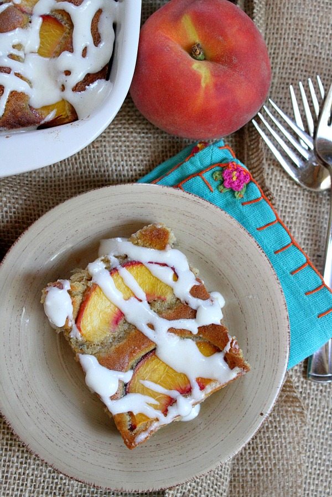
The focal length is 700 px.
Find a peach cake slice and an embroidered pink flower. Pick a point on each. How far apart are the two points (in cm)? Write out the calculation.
Peach cake slice: pixel (144, 332), depth ≈ 42.6 cm
Embroidered pink flower: pixel (233, 179), depth ≈ 46.4 cm
Gap in the image plane ≈ 11.3 cm
Depth gap = 46.4 - 42.6 = 3.8 cm
Total distance = √(gap in the image plane² + depth gap²) = √(11.3² + 3.8²) = 11.9 cm
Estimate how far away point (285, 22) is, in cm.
49.1
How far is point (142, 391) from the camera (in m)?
0.422
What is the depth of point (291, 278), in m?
0.467
